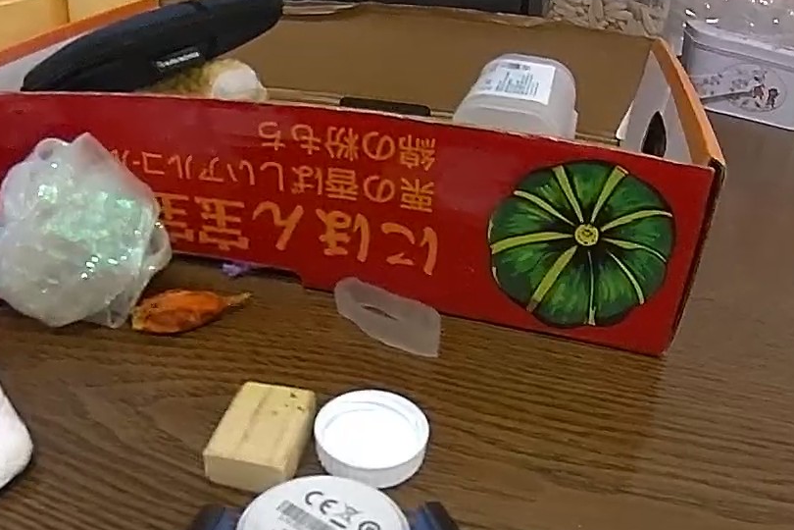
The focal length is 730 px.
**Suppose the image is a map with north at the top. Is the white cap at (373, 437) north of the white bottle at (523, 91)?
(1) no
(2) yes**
1

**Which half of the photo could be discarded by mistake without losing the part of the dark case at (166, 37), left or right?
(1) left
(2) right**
2

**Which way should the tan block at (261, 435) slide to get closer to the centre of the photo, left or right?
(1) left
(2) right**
2

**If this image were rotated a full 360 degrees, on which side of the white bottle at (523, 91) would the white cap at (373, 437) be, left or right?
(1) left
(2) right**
1

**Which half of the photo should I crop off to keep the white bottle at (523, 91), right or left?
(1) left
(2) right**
1

